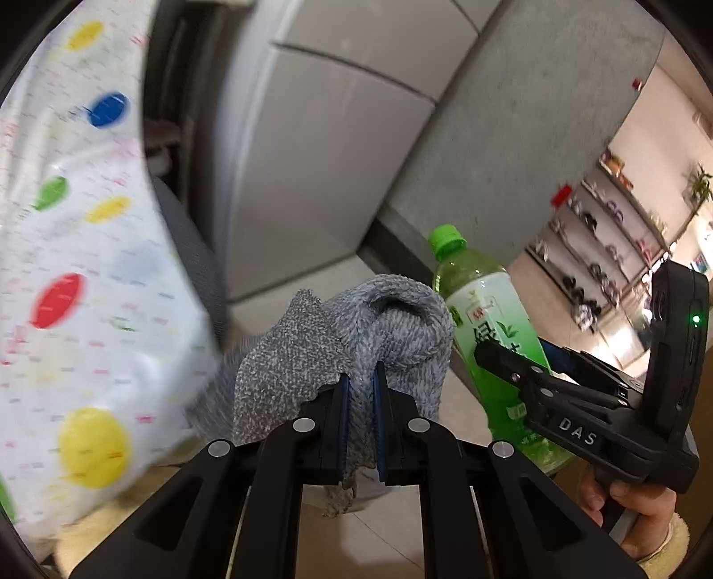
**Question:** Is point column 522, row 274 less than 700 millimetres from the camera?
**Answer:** no

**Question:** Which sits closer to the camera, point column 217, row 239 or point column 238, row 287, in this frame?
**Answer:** point column 217, row 239

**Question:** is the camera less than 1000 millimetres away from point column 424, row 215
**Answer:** yes

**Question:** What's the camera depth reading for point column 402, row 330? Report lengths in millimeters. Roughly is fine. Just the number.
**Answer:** 122

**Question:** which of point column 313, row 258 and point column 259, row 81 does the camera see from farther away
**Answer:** point column 313, row 258

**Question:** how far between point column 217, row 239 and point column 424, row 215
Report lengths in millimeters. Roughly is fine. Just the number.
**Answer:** 626

